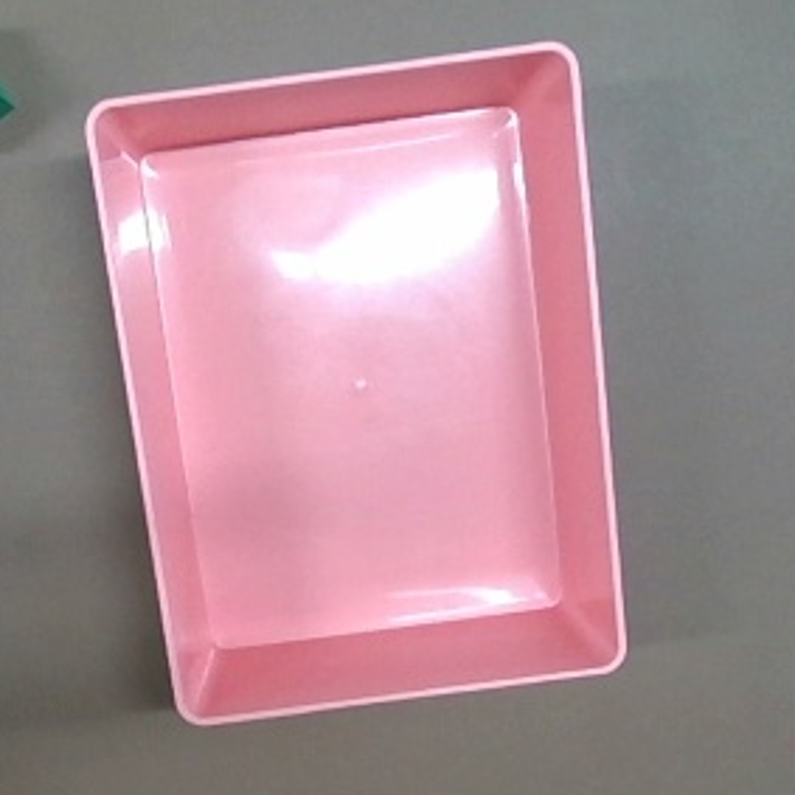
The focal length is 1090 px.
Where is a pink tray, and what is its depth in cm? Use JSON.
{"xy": [352, 251], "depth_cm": 63.1}
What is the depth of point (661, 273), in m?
0.638
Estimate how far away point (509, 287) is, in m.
0.637
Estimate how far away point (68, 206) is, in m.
0.624
